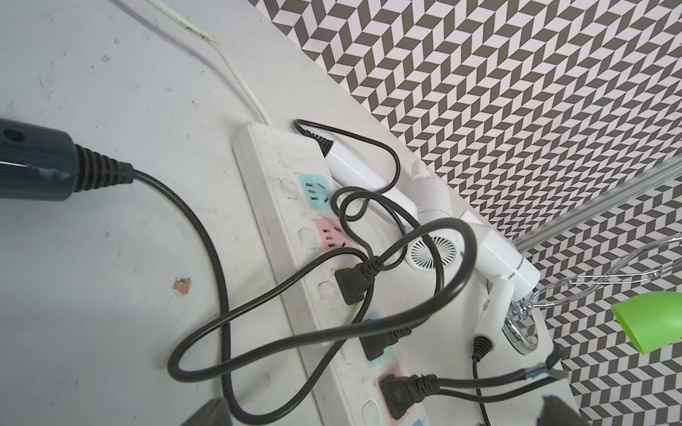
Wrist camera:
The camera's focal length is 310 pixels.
Input: Estimate the real-world distance between the spot at pixel (126, 333) and the spot at pixel (629, 98).
(a) 16.4 inches
(b) 8.2 inches
(c) 33.0 inches
Output: (c)
Input: Farther one, the spot at pixel (435, 121) or the spot at pixel (317, 203)?
(a) the spot at pixel (317, 203)
(b) the spot at pixel (435, 121)
Output: (b)
Input: Estimate how far from the lens the spot at pixel (126, 333) is.
(a) 6.8 inches
(b) 14.4 inches
Output: (a)
Input: How far off is the spot at pixel (179, 95) from whoever took this picture?
(a) 11.1 inches
(b) 5.3 inches
Output: (a)
